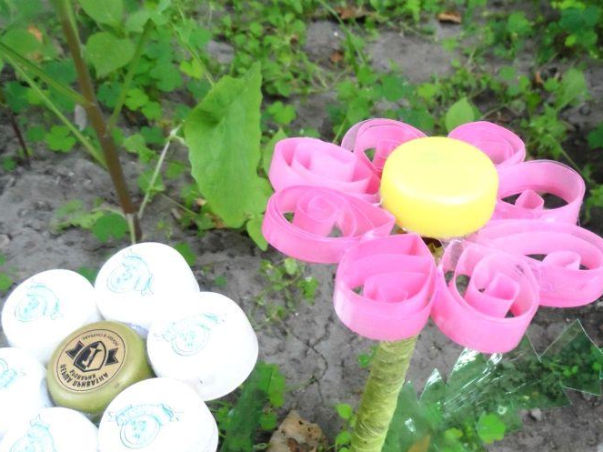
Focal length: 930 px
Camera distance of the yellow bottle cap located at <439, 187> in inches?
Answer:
Approximately 10.5 in.
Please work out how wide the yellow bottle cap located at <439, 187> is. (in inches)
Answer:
Approximately 1.3 in.
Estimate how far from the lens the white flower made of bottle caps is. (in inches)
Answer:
Approximately 11.5 in.
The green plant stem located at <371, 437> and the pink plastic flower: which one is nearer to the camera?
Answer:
The pink plastic flower.
